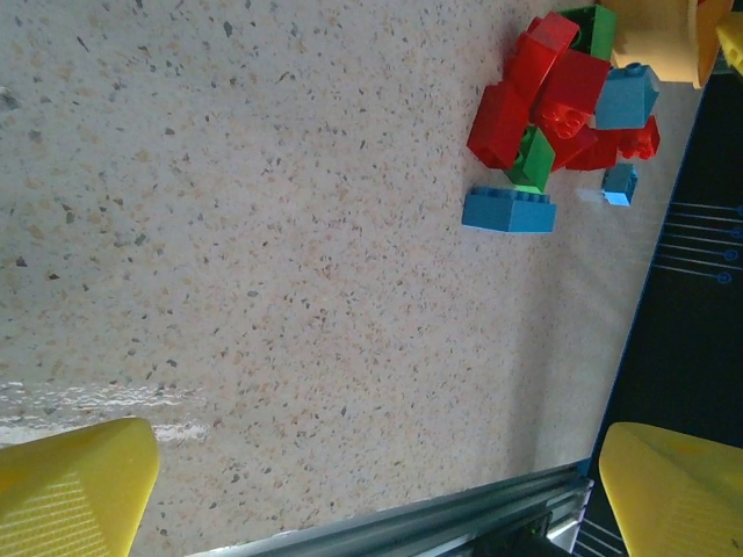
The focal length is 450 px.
How far apart are the jaw tips and the green brick at (529, 171)?

248 millimetres.

How far does the TCP still need to travel forward to reach the level of the blue brick at (628, 98)?

264 millimetres.

Does the end effector need a leftward or rightward shift to align with the blue brick at (628, 98)?

Right.

